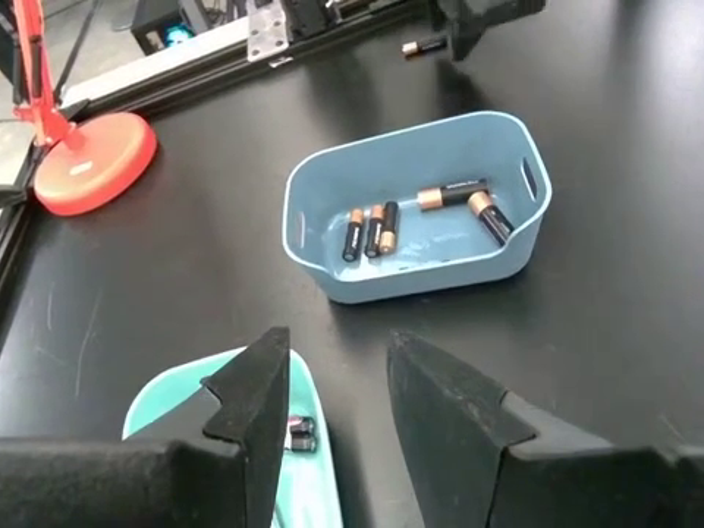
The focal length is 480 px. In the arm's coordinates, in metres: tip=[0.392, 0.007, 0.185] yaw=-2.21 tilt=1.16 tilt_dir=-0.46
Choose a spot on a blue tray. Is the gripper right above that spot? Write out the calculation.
Blue tray: at (418, 220)
Spot straight below the gripper: below the image
Gap right in the image ≈ 0.022 m
Gap up in the image ≈ 0.201 m
Image right, in the arm's axes = (cos(yaw), sin(yaw)) = (cos(-2.21), sin(-2.21)) = (-0.597, -0.803)
Image up, in the arm's axes = (-sin(yaw), cos(yaw)) = (0.803, -0.597)
Move = gap right * image right + gap up * image up = 0.022 * (-0.597, -0.803) + 0.201 * (0.803, -0.597) = (0.148, -0.138) m
New position = tip + move = (0.392, 0.007) + (0.148, -0.138) = (0.540, -0.131) m
Distance to move = sqrt(0.148^2 + (-0.138)^2) = 0.202 m
Lined up (within 0.02 m)? 0.202 >= 0.02, so no
